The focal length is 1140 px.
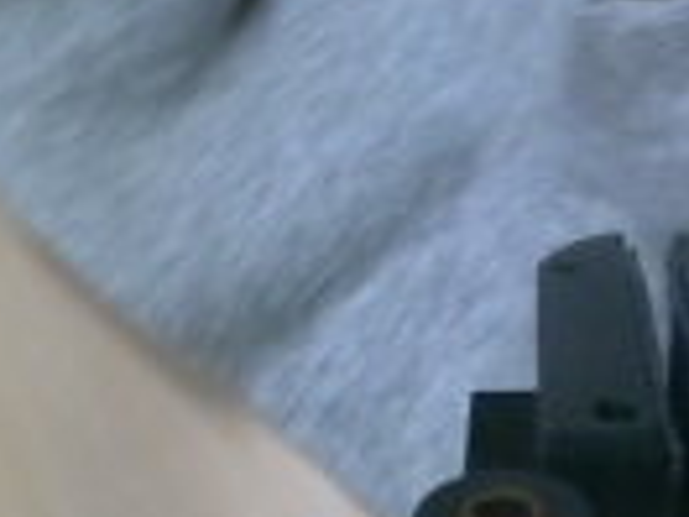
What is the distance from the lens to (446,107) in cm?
13.0

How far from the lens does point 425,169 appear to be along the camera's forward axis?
0.126m

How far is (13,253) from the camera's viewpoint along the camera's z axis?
0.585 ft

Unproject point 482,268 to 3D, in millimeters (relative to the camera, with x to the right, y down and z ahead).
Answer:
(14, 1, 114)

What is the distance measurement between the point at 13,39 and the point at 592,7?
83 millimetres

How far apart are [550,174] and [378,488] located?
3.6 centimetres

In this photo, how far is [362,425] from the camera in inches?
4.48

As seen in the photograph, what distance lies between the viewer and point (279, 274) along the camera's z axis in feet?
0.422

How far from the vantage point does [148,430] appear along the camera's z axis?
148 mm

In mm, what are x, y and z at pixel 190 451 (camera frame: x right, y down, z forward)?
(-18, 23, 143)

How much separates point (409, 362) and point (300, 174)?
0.033 metres

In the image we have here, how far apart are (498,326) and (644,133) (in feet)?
0.076

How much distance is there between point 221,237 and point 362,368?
0.028 meters

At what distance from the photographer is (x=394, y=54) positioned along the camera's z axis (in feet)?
0.460

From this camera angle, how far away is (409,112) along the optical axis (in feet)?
0.433

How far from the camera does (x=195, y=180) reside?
14.9 centimetres

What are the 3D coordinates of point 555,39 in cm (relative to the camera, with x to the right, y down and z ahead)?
(2.4, -2.4, 12.4)
